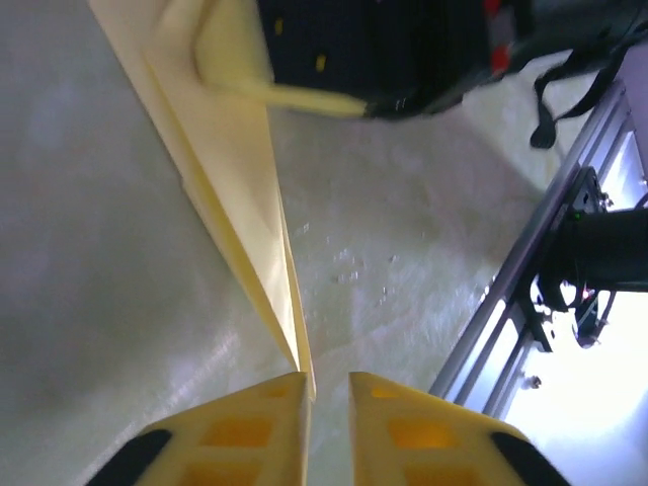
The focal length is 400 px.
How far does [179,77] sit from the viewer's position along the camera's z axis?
145 mm

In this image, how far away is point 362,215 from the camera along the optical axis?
0.201 meters

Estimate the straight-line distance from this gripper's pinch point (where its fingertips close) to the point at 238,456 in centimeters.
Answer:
3.9

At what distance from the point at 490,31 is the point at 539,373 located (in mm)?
294

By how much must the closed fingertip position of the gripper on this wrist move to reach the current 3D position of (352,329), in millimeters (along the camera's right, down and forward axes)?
(13, 12, 97)

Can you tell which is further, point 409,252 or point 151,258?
point 409,252

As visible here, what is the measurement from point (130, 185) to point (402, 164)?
5.67 inches

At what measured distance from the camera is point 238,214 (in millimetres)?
156

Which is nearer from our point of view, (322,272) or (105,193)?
(105,193)

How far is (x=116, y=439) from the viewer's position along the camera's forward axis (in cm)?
12.5

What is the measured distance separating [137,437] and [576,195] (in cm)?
41.1

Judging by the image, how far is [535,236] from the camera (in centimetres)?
32.4

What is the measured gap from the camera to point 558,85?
378mm

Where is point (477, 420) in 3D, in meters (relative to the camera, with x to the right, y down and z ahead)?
(0.026, 0.031, 0.068)

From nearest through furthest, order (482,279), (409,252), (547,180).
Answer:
(409,252)
(482,279)
(547,180)

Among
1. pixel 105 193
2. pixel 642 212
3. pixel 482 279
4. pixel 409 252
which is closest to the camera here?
pixel 105 193

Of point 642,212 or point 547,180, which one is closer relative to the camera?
point 642,212

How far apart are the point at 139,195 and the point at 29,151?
0.105 ft

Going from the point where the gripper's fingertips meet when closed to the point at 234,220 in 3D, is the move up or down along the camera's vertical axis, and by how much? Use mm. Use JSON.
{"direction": "up", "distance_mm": 39}

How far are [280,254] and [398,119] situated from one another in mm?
73

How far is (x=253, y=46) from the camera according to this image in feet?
0.403

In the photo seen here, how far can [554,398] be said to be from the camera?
0.328m

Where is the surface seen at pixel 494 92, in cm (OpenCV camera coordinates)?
(12.8, -11.3, 29.7)

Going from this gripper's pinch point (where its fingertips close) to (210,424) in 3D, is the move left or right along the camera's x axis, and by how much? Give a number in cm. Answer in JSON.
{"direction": "left", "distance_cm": 2.1}

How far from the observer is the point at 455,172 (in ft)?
0.841

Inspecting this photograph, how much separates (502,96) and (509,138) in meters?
0.032

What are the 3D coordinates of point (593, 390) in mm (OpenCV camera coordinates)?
(265, 145, 386)
